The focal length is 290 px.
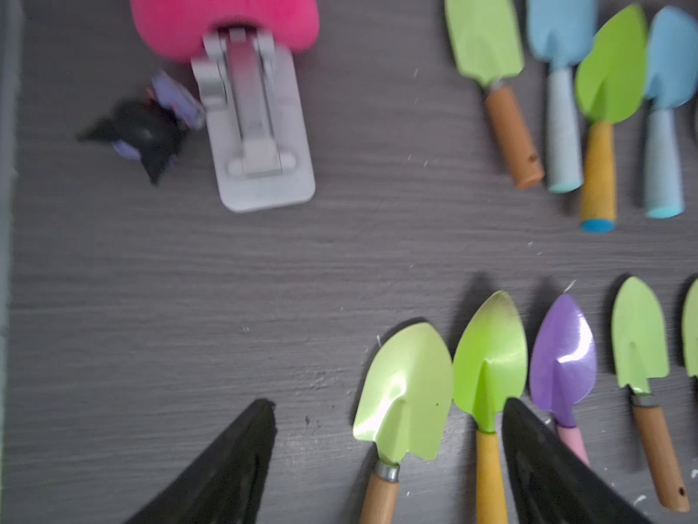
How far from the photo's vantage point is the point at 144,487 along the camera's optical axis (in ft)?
0.704

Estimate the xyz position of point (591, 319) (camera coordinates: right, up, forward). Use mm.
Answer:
(226, -50, 250)

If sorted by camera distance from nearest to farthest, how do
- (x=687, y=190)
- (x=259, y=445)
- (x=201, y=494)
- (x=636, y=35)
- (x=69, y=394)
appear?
(x=201, y=494), (x=259, y=445), (x=69, y=394), (x=636, y=35), (x=687, y=190)

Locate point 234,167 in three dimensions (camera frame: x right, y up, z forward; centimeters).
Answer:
(-7.2, 5.7, 19.4)

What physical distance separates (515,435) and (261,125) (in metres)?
0.198

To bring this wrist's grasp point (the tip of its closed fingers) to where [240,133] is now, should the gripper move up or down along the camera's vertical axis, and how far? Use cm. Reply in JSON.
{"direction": "up", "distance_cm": 12.4}

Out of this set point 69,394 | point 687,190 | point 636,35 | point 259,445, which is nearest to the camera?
point 259,445

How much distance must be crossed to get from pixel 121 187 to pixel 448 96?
0.810 ft

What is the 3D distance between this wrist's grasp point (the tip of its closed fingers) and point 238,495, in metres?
0.043

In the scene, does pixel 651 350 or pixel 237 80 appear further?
pixel 651 350

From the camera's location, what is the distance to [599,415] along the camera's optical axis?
0.826ft

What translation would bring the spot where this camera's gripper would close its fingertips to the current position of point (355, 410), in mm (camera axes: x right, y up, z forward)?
(-4, -59, 132)

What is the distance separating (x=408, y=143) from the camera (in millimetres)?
230

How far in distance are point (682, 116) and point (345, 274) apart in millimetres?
376

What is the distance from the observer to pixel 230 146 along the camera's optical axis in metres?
0.197

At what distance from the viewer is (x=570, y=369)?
9.43 inches

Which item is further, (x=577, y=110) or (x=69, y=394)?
(x=577, y=110)

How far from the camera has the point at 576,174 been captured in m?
0.224

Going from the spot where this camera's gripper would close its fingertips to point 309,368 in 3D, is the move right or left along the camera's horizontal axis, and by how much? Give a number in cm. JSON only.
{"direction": "left", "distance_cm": 3.9}

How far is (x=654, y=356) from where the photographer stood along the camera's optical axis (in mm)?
254

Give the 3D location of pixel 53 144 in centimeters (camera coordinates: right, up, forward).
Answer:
(-18.5, 7.0, 20.6)

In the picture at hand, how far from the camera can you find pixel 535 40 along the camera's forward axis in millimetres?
231

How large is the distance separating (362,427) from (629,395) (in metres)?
0.259

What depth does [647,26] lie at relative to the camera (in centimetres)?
25.0

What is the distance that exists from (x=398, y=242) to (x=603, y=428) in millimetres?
256

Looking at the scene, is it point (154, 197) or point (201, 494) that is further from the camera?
point (154, 197)

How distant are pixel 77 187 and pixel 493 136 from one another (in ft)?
0.998
